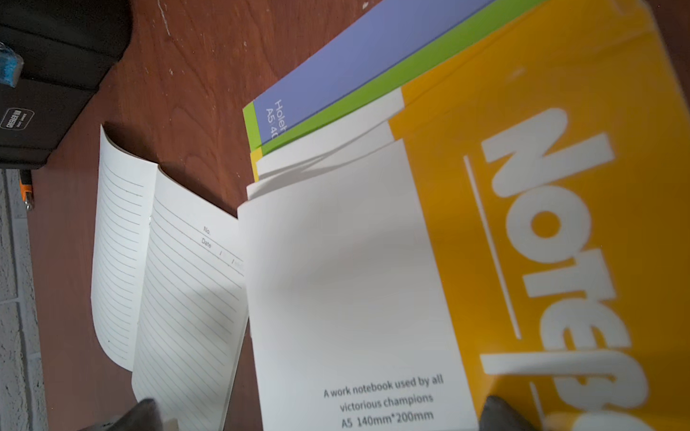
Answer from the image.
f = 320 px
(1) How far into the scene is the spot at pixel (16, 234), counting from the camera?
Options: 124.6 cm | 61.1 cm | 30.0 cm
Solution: 61.1 cm
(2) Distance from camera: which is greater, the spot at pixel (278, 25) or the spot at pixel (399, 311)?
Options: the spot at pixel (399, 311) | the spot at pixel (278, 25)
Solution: the spot at pixel (278, 25)
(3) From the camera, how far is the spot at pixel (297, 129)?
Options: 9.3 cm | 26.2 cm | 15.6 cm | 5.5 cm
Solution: 15.6 cm
